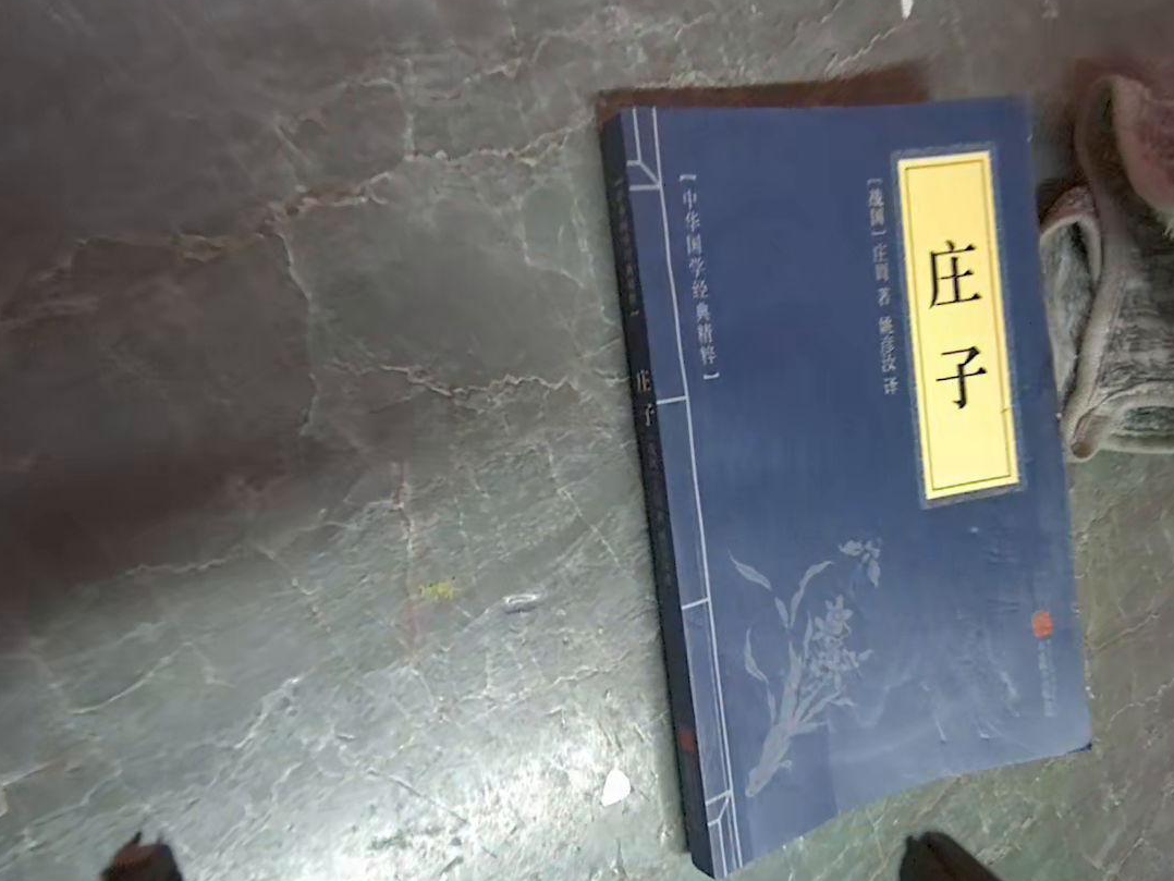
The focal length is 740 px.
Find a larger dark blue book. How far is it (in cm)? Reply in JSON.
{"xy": [839, 353], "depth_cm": 21.0}
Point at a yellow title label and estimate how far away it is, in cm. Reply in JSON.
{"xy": [948, 185], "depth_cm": 22.0}
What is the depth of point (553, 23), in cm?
18.0
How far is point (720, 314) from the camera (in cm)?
19.1
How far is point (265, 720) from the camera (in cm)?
15.3
